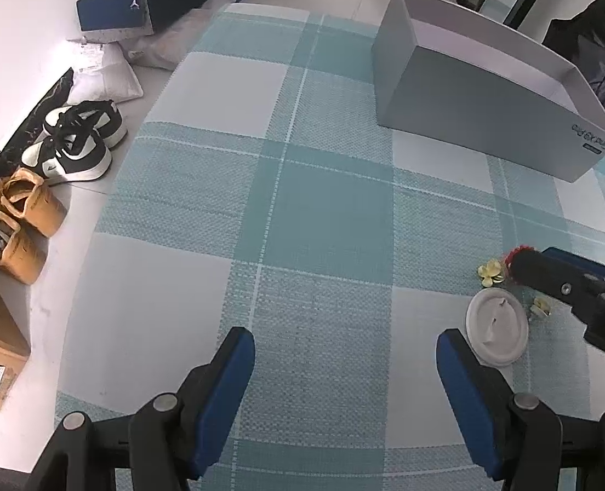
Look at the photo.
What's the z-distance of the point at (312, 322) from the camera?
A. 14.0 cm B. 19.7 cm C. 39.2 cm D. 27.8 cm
A

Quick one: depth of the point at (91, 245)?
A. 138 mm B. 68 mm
A

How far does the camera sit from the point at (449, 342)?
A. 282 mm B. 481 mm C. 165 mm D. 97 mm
D

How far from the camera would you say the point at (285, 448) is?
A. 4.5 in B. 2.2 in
A

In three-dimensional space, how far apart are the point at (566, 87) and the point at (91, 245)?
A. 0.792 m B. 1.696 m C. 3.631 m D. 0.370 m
D

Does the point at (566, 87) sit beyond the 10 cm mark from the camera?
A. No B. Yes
B

